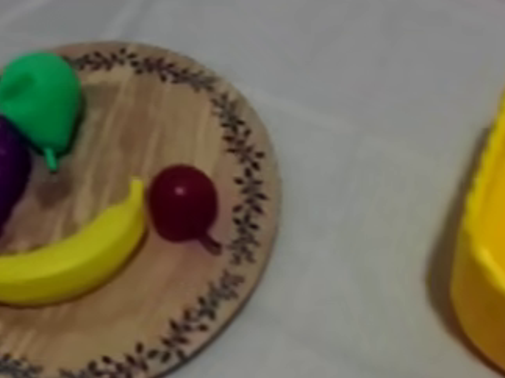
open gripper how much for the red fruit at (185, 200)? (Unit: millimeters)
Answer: 46 mm
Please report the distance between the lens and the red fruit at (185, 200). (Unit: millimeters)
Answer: 397 mm
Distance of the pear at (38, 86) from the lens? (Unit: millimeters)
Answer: 435 mm
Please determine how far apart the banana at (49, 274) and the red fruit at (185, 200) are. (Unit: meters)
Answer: 0.101 m
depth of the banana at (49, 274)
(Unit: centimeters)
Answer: 39.4 cm
